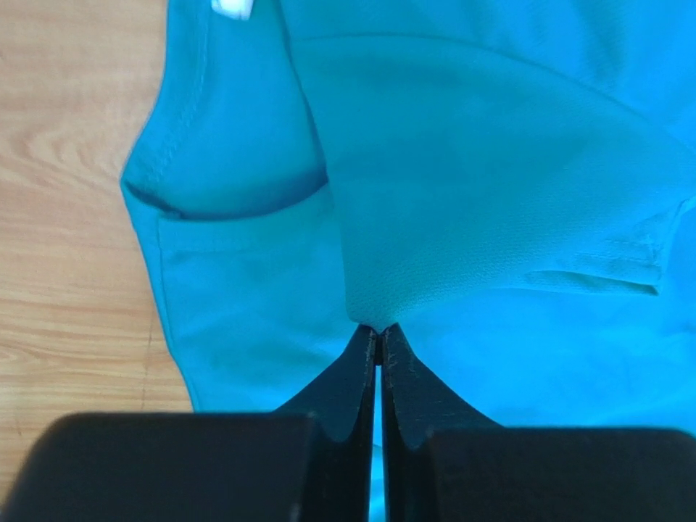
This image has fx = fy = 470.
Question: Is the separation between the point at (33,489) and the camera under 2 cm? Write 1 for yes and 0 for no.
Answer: 0

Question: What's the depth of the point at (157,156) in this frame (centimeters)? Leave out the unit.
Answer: 17.3

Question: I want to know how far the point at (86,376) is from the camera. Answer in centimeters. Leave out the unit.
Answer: 20.5

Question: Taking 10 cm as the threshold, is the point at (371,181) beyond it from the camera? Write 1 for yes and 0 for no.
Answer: 1

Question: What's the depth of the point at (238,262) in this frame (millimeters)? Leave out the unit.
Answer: 193

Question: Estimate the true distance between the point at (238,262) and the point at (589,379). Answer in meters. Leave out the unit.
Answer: 0.201

